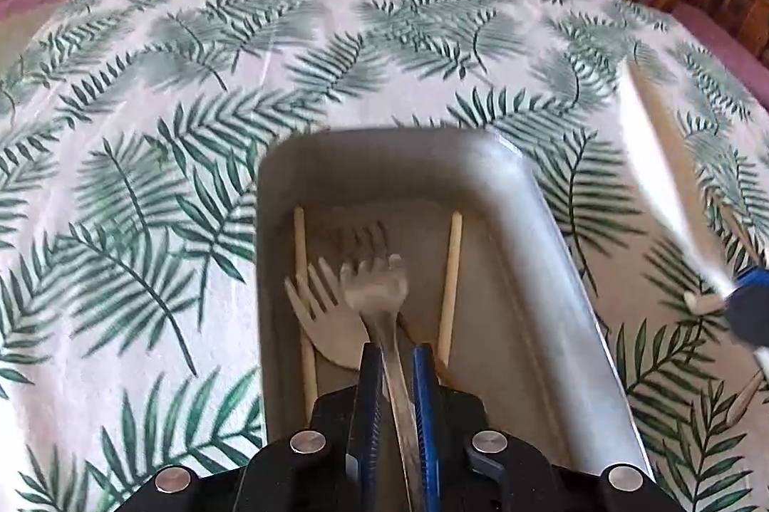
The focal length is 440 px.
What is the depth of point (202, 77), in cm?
29.6
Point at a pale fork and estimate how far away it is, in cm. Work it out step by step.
Position in the image: (329, 321)
Edges: (306, 333), (351, 306)
Span in pixels = √((351 − 306)² + (333 − 306)²) = 52 px
Physical span ≈ 2.3 cm
Depth = focal length × physical span ÷ span in pixels = 440 × 2.3 ÷ 52 = 19.5 cm
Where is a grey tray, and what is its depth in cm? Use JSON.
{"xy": [527, 349], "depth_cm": 19.8}
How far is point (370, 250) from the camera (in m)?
0.22
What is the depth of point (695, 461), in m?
0.17
